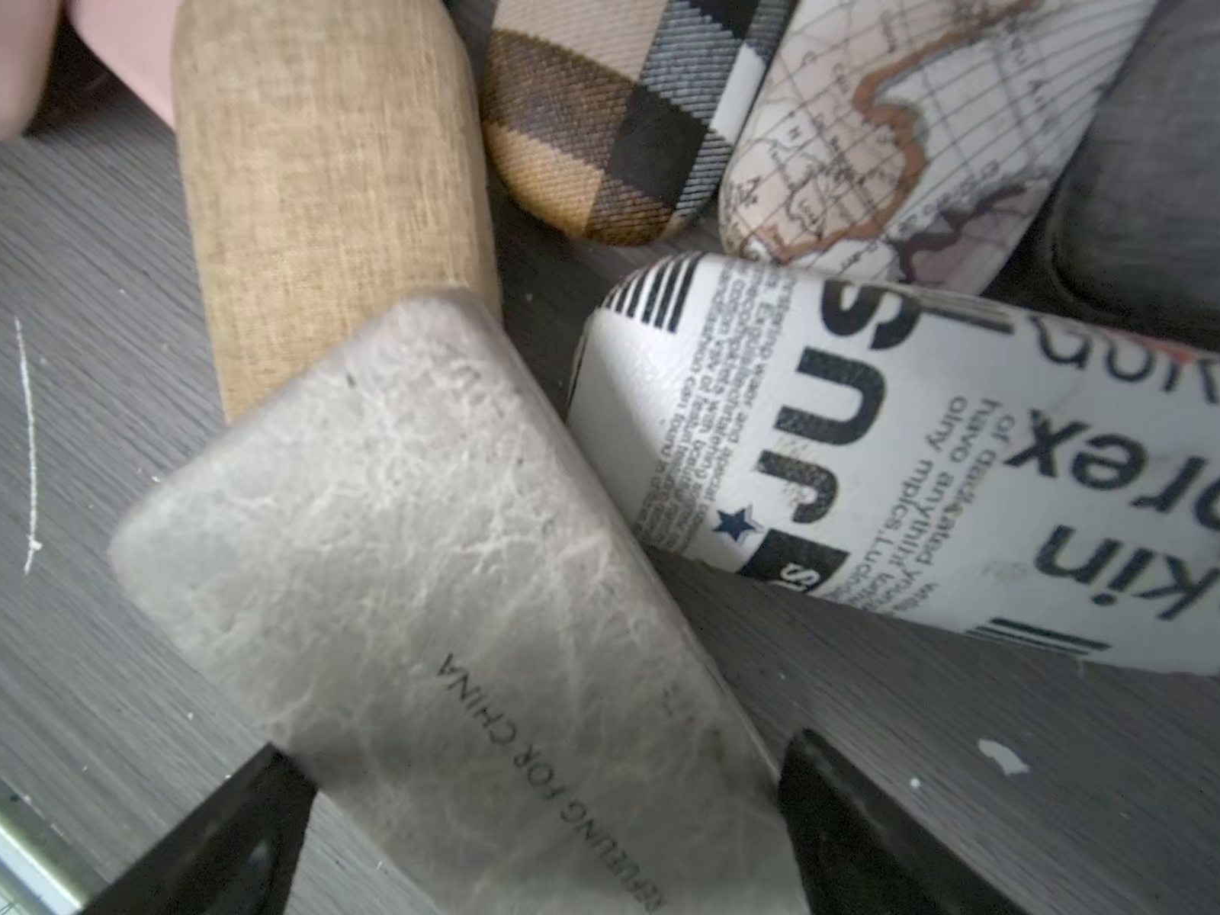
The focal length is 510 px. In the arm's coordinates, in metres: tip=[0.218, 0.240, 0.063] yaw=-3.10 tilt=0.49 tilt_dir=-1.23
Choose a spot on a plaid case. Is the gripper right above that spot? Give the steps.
Plaid case: at (619, 84)
Spot straight below the gripper: (566, 753)
Error right in the image ≈ 0.009 m
Error up in the image ≈ 0.123 m
Image right, in the arm's axes = (cos(yaw), sin(yaw)) = (cos(-3.10), sin(-3.10)) = (-0.999, -0.042)
Image up, in the arm's axes = (-sin(yaw), cos(yaw)) = (0.042, -0.999)
Move = error right · image right + error up · image up = 0.009 · (-0.999, -0.042) + 0.123 · (0.042, -0.999) = (-0.004, -0.123) m
Goal = tip + move = (0.218, 0.240) + (-0.004, -0.123) = (0.214, 0.117) m
Length of the move = √((-0.004)² + (-0.123)²) = 0.123 m
Lined up (within 0.02 m)? 0.123 ≥ 0.02, so no
